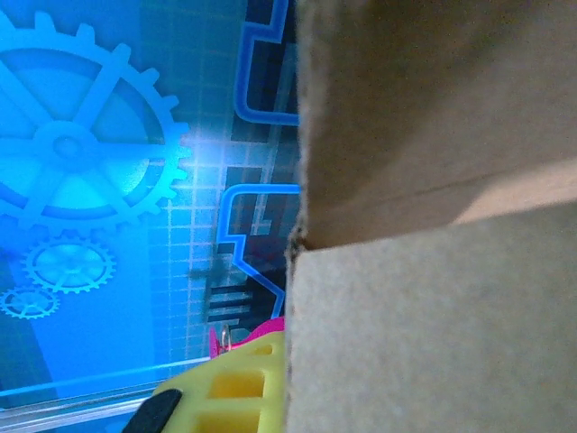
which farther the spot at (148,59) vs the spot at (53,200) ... the spot at (53,200)
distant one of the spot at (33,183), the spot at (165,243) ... the spot at (165,243)
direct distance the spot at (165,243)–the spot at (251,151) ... 206 millimeters
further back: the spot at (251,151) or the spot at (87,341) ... the spot at (87,341)
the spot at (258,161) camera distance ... 516 millimeters
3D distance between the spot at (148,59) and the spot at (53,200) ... 229 millimeters
